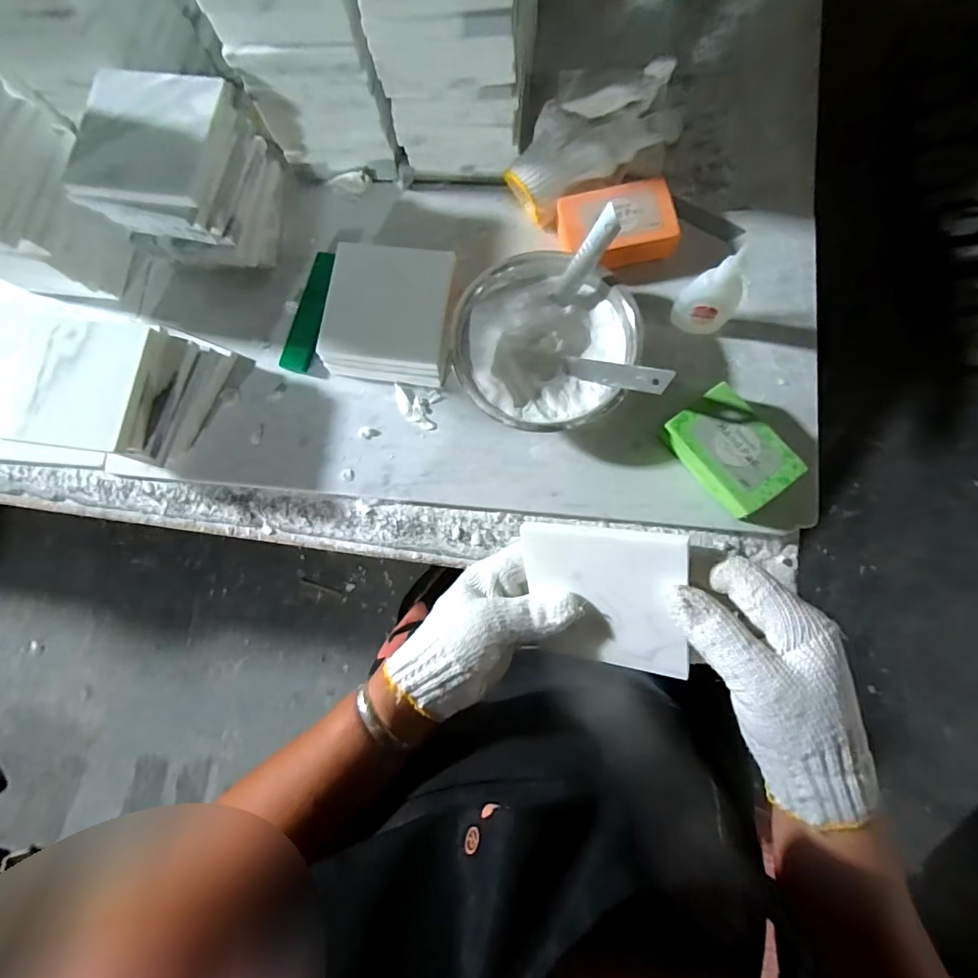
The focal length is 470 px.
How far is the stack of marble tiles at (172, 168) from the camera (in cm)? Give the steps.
Endpoints: (64, 171), (284, 171)
Physical size ≈ 18.2 cm
Apparent size = 284 - 64 = 220 px
Distance from the camera = focal length · physical size / apparent size = 470 · 18.2 / 220 = 38.9 cm
